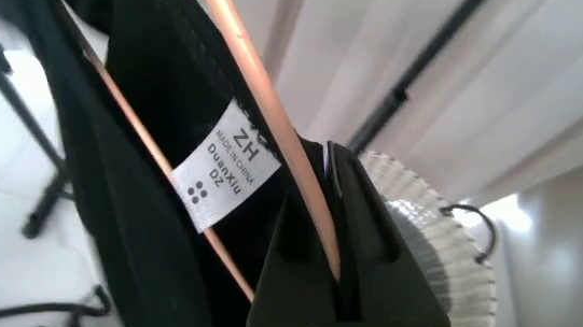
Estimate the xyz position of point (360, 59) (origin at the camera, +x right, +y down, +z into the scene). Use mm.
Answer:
(171, -262, 872)

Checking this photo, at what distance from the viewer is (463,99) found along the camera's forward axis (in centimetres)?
87.1

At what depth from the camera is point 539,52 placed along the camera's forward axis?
0.722 meters

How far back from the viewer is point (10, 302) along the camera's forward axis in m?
0.859

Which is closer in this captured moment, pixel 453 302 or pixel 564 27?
pixel 564 27

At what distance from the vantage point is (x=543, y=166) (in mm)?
1015

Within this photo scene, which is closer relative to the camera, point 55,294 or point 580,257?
point 55,294

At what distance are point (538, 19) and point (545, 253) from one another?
97.0 cm

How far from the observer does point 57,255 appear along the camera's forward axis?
0.912 meters

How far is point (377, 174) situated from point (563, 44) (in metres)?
0.473

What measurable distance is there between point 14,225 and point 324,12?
38.14 inches

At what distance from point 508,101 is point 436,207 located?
12.40 inches

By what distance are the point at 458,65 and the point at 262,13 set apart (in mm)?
479

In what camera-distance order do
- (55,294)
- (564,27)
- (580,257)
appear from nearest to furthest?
(564,27)
(55,294)
(580,257)

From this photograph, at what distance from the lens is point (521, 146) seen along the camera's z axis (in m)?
0.935

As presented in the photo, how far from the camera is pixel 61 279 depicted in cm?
89.2

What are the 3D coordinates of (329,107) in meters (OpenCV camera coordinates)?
(0.109, -0.169, 1.036)

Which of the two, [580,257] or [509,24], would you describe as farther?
[580,257]

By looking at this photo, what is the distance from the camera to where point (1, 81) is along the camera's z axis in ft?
2.144

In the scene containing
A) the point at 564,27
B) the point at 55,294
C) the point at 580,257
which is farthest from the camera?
the point at 580,257

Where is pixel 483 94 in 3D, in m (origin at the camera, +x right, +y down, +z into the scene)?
(0.470, -0.171, 0.844)

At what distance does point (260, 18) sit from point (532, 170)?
0.918 m

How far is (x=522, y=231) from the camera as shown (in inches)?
54.41
